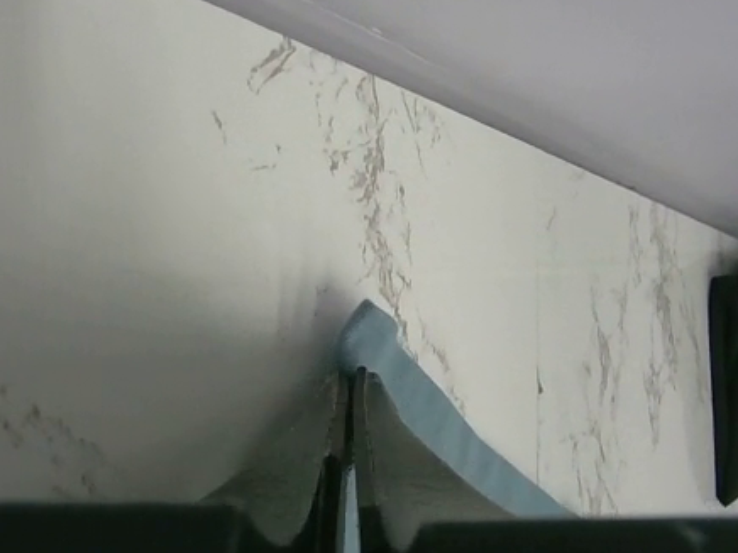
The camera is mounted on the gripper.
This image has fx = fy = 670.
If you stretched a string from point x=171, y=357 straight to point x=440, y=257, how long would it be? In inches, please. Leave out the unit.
3.8
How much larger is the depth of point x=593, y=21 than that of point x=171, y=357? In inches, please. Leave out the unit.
1.8
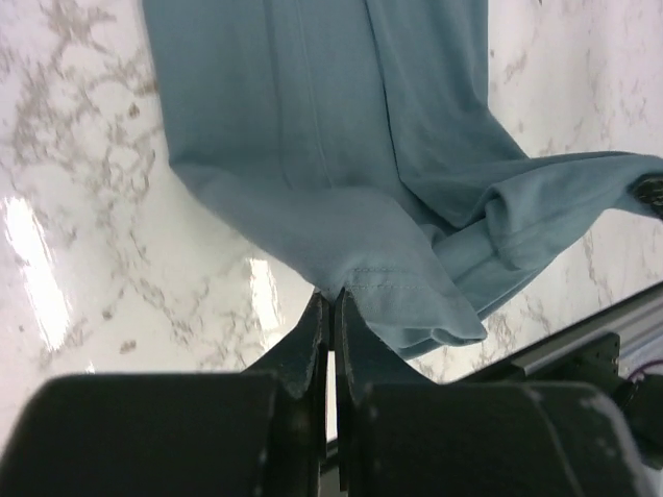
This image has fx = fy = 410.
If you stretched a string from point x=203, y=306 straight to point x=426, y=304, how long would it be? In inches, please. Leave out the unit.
6.9
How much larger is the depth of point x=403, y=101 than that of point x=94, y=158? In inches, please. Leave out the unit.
3.1
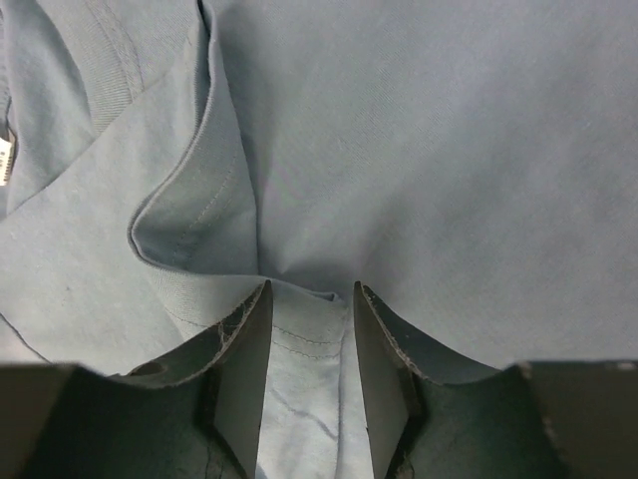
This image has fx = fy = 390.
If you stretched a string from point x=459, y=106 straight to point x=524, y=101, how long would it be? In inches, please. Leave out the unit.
0.8
